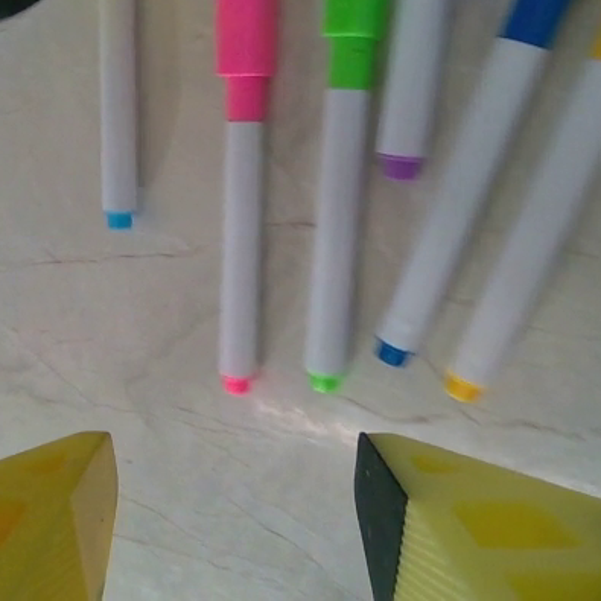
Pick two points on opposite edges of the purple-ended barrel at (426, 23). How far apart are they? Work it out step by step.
Real size ≈ 1.2 cm
Edges: (392, 19), (449, 27)
Size in pixels = √((449 − 392)² + (27 − 19)²) = 58 px
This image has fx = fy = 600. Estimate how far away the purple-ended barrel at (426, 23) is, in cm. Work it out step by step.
Distance from the camera = focal length × real size / size in pixels = 600 × 1.2 / 58 = 12.4 cm
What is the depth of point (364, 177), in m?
0.140
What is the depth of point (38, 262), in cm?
20.9
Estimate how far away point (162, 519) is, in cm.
19.7
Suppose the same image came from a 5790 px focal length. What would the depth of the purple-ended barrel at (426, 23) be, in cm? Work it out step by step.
Distance from the camera = focal length × real size / size in pixels = 5790 × 1.2 / 58 = 119.8 cm
